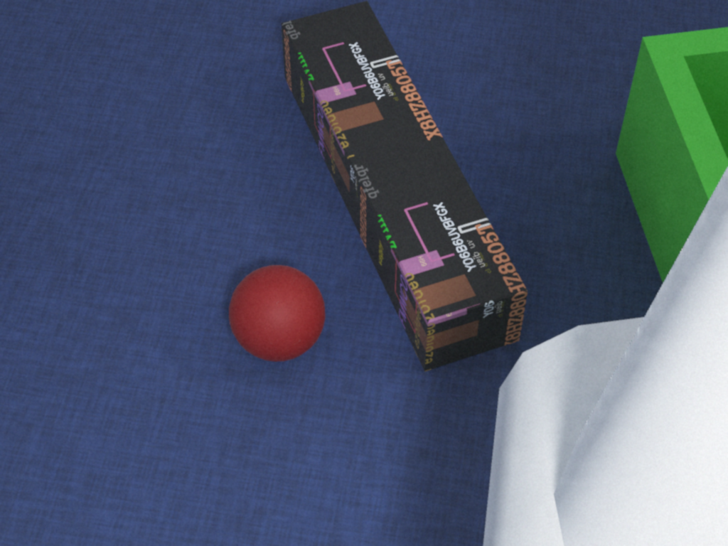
> Distance of the ball located at x=276, y=313 relative to the box located at x=402, y=188? (in inches) Roughly is fine. Tell me briefly.
Roughly 3 in in a straight line.
> If you stretched a string from pixel x=22, y=76 straight to pixel x=459, y=252, how long would it be? (in inches) Roughly is fine. Tell me briefly.
Around 10 in.
> distance from camera to pixel x=198, y=47? (in inches) Roughly is fine. Tell me briefly.
26 in.
> Determine the distance from pixel x=458, y=252 to pixel x=310, y=371. (in inches) Roughly is fine. Tell me briefly.
Looks like 3 in.
> Estimate the real-world distance between pixel x=709, y=23 and pixel x=198, y=47. (in inches) Roughly is fine. Tell me briefly.
I'd say 10 in.
> Camera-to-box located at x=402, y=188 range? (in inches) Roughly is fine. Tell me briefly.
About 22 in from the camera.
> Is it the case that pixel x=709, y=23 is closer to the camera than the ball located at x=276, y=313? Return a boolean.
false
